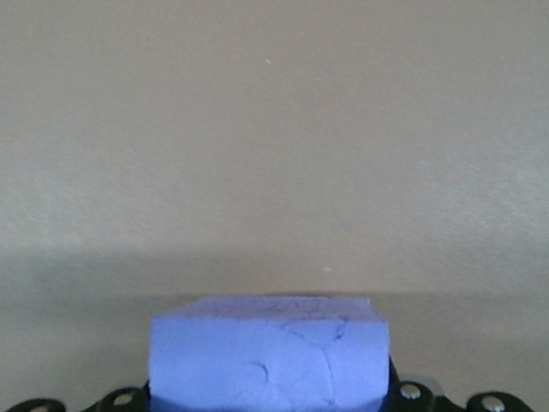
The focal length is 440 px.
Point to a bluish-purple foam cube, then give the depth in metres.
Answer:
(269, 362), 0.108 metres

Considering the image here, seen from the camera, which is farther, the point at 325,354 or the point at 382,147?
the point at 382,147

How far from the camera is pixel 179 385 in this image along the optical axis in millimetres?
113

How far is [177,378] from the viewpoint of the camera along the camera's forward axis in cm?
11.3

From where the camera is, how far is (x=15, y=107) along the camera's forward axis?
0.230 meters

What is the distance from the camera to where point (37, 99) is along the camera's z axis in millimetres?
229

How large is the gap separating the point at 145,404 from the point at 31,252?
0.140 meters

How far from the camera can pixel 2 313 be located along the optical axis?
0.221 metres

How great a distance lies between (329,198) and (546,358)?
0.124 meters

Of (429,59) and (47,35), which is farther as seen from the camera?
(47,35)

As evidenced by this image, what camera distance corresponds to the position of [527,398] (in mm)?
194

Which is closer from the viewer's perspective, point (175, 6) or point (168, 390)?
point (168, 390)

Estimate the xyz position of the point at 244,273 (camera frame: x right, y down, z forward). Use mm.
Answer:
(-13, 31, 211)

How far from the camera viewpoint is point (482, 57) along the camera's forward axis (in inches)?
8.08

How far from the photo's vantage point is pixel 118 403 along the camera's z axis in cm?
11.5

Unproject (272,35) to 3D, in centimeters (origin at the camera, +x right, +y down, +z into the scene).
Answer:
(-0.1, -8.5, 21.7)

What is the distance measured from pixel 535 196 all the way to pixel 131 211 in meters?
0.193

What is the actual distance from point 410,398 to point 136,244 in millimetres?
149
